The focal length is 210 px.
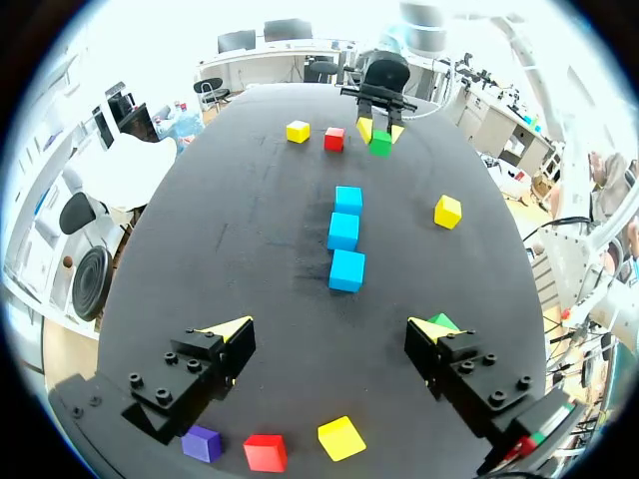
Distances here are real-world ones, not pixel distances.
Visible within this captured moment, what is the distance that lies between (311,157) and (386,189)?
0.440ft

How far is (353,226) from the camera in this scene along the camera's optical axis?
8.70 inches

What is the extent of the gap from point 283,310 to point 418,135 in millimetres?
455

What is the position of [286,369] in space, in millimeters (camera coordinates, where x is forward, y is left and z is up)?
(168, 40, -117)

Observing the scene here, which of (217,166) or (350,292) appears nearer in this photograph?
(350,292)

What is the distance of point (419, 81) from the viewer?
202.1 cm

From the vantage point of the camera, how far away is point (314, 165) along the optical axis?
12.36 inches

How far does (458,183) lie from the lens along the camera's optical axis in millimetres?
328

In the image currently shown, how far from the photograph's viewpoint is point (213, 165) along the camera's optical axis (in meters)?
0.31

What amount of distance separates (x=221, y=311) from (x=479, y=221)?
0.39 m

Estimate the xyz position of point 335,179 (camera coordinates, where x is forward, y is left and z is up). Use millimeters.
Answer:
(300, -10, 96)

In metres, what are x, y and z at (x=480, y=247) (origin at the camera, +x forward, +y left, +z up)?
(0.255, -0.226, -0.006)

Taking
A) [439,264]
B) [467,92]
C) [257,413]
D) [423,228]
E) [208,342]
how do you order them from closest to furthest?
1. [208,342]
2. [257,413]
3. [439,264]
4. [423,228]
5. [467,92]

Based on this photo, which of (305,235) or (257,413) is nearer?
(257,413)

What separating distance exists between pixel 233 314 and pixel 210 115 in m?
2.83

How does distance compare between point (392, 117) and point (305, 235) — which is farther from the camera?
point (392, 117)

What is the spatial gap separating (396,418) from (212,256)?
26.8cm

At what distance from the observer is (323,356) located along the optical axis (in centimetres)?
17.7

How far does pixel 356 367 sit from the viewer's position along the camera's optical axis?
6.82 inches

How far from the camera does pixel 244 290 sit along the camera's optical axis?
205 millimetres

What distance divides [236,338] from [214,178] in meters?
0.29

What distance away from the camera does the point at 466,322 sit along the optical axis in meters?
0.20

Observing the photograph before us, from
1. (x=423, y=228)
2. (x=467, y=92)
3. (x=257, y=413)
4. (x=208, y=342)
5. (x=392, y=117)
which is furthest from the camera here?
(x=467, y=92)
